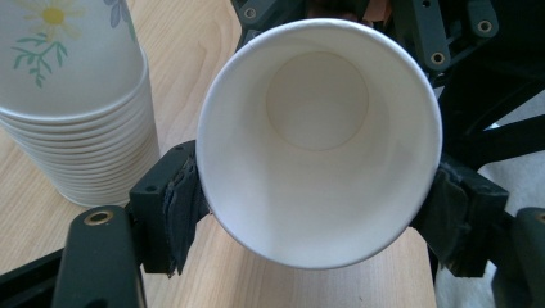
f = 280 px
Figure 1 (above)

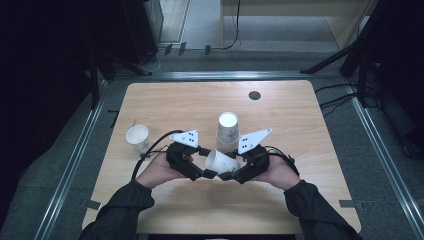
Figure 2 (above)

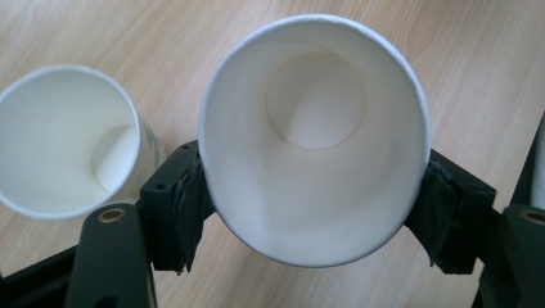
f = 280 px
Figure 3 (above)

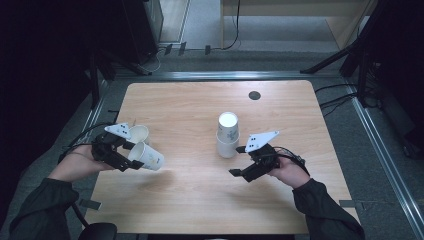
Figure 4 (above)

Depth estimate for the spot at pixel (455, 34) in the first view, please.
Maybe 12 centimeters.

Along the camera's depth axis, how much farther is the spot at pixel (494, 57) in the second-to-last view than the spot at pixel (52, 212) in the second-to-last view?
It's 12 centimeters deeper.

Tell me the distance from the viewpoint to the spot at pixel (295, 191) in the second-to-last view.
Maybe 11 centimeters.

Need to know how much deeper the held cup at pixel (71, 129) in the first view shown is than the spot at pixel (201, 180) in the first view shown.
Something like 4 centimeters.

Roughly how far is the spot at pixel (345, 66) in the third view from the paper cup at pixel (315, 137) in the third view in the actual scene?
About 4 centimeters, straight-line.

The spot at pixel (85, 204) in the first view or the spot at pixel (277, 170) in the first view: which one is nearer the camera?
The spot at pixel (277, 170) in the first view is in front.

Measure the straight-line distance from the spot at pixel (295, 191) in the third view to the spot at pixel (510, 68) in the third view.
That's roughly 26 centimeters.

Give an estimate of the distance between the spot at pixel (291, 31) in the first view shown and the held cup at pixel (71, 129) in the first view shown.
Looks like 11 centimeters.

